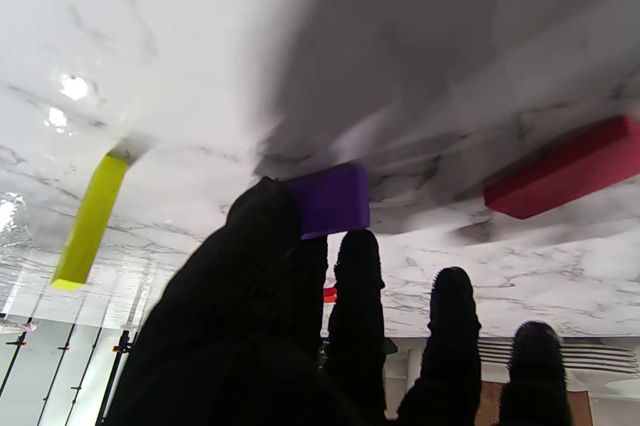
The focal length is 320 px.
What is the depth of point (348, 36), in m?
0.06
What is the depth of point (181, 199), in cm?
13.5
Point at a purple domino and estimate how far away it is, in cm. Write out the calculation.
Position in the image: (329, 191)
Edge pixels: (322, 171), (340, 231)
Apparent span = √((340 − 322)² + (231 − 171)²) = 63 px
Physical span ≈ 2.0 cm
Distance from the camera = focal length × physical span ÷ apparent span = 320 × 2.0 ÷ 63 = 10.2 cm
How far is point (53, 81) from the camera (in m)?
0.08
